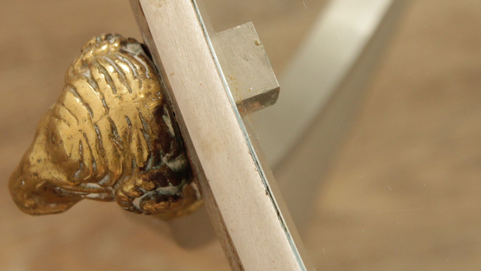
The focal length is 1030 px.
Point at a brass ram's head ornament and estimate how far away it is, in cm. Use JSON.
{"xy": [108, 139], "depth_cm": 28.0}
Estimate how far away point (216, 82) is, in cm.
26.1
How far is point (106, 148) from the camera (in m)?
0.281
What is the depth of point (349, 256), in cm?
28.6
